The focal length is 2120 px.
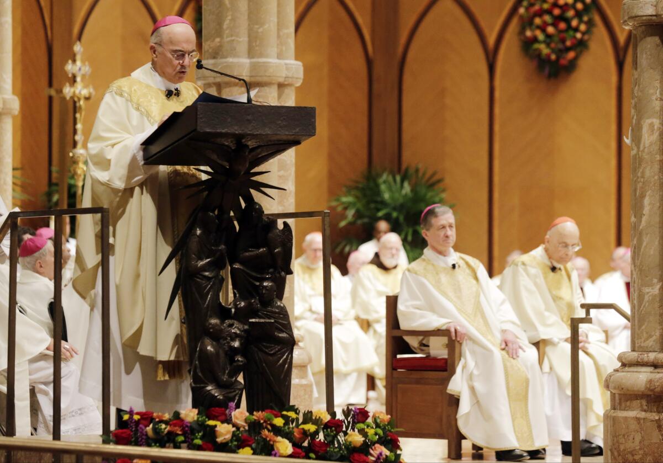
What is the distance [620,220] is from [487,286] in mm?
11261

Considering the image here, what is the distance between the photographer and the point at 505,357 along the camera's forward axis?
14.7 meters

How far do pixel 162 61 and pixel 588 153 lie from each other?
59.9ft

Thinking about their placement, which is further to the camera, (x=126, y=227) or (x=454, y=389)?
(x=454, y=389)

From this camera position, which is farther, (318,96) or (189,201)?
(318,96)

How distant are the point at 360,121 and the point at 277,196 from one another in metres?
14.8

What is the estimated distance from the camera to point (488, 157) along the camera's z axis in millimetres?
27128

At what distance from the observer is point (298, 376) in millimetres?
13459

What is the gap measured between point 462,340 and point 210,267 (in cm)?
667

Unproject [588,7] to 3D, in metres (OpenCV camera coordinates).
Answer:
(3.16, -2.75, 26.07)

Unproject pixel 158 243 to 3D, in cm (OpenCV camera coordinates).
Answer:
(-71, 5, 876)

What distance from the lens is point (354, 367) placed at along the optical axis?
2026 centimetres

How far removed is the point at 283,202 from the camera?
13.1 meters

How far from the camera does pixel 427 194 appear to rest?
25.9 m

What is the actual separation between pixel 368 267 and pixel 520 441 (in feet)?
25.2

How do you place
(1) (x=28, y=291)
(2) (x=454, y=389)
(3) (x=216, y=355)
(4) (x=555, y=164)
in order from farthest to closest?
(4) (x=555, y=164) → (2) (x=454, y=389) → (1) (x=28, y=291) → (3) (x=216, y=355)

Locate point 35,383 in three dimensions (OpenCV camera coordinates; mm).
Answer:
(-1632, 840, 11698)

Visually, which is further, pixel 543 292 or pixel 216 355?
pixel 543 292

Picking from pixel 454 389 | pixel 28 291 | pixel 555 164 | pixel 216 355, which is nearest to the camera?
pixel 216 355

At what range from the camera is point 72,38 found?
89.1 feet

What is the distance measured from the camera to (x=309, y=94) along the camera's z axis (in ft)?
89.1

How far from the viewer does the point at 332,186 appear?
90.0 feet

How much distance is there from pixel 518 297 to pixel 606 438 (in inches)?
199
